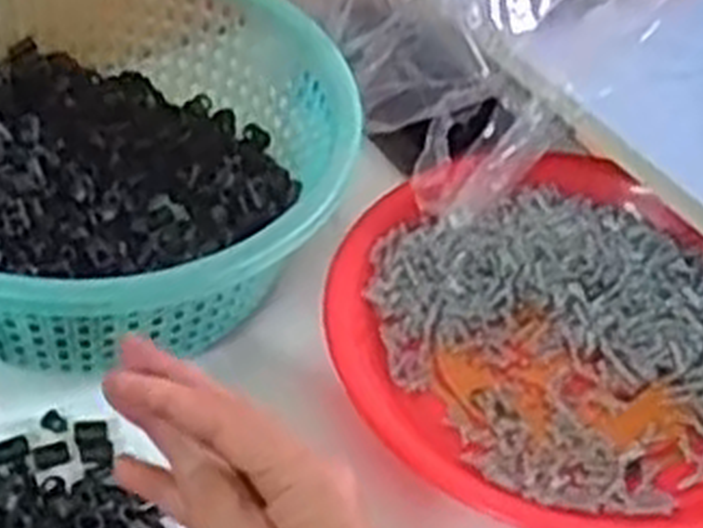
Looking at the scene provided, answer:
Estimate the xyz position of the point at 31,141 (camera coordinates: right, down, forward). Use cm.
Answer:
(-15.8, -6.1, 60.0)

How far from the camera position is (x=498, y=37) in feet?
2.052

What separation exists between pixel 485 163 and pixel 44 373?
23.6 centimetres

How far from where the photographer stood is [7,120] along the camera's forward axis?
1.980 ft

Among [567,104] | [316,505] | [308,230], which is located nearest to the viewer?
[316,505]

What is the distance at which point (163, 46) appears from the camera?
66.3cm

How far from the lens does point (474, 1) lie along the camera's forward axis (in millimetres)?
635

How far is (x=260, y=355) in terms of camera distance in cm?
56.2

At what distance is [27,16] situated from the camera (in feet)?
2.097

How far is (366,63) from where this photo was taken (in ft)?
2.052

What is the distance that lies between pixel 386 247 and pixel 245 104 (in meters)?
0.115

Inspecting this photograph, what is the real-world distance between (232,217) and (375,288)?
0.079 m

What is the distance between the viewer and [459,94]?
61.6 centimetres

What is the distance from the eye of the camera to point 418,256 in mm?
596

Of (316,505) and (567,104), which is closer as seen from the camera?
(316,505)

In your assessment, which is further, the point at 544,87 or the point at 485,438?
the point at 544,87

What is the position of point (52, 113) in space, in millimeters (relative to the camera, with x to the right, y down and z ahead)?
(-154, -78, 626)

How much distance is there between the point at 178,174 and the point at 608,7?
0.232 metres

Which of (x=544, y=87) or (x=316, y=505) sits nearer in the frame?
(x=316, y=505)

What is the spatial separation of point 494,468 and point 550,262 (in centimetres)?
11.5

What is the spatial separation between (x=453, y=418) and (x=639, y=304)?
0.108 meters

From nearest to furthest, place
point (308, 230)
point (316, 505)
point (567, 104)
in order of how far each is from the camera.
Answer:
point (316, 505) < point (308, 230) < point (567, 104)

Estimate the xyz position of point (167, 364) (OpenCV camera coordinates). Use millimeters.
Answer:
(-70, 38, 461)
